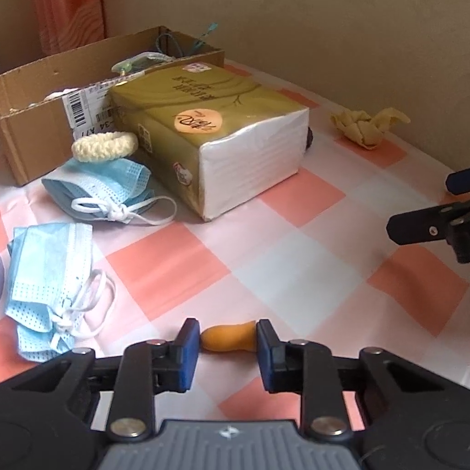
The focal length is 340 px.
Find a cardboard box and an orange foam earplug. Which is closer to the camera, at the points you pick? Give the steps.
Cardboard box: at (18, 122), depth: about 21.1 cm
Orange foam earplug: at (229, 338), depth: about 15.4 cm
Depths: 15.4 < 21.1
Closer: orange foam earplug
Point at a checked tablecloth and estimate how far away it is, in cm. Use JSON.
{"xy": [292, 255], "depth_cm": 20.4}
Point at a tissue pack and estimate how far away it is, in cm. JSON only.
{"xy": [214, 140], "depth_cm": 18.4}
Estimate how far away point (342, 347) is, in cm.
16.1
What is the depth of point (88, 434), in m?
0.055
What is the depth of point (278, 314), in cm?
17.6
